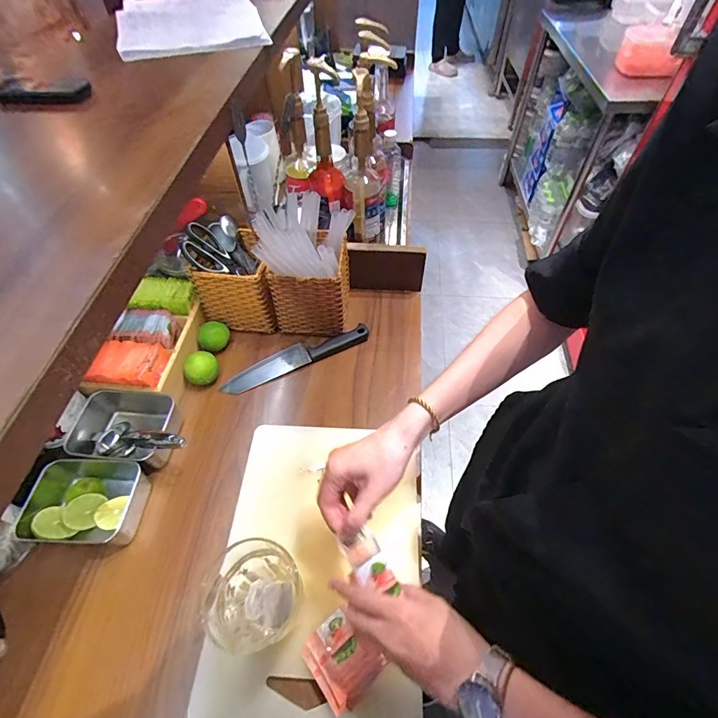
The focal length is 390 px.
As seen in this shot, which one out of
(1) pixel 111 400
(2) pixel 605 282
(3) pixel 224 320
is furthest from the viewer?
(3) pixel 224 320

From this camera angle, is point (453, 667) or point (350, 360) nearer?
point (453, 667)

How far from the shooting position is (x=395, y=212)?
1063mm

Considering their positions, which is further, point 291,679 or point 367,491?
point 291,679

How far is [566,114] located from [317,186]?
134.5 centimetres

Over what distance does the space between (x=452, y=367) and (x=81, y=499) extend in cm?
50.7

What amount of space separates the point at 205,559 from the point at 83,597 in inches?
5.80

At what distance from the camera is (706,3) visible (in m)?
0.967

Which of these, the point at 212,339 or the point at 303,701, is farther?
the point at 212,339

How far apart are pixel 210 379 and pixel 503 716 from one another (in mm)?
554

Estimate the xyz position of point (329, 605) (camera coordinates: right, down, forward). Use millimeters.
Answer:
(-36, 301, 477)

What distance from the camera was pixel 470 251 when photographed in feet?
6.644

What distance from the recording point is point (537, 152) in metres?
1.853

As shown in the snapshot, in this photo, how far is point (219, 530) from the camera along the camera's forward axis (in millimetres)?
533

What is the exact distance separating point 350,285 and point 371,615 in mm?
542

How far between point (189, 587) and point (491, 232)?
82.35 inches

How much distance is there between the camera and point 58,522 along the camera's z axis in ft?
1.685

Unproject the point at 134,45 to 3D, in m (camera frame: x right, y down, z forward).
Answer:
(-0.383, -0.534, 0.665)

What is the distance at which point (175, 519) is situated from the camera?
1.765 feet

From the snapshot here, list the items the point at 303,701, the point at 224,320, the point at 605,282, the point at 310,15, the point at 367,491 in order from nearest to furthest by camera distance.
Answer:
the point at 605,282
the point at 367,491
the point at 303,701
the point at 224,320
the point at 310,15

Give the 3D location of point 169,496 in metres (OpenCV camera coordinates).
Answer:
(-0.269, 0.195, 0.555)

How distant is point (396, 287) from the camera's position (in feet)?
2.517

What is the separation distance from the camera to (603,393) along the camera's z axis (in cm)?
27.8
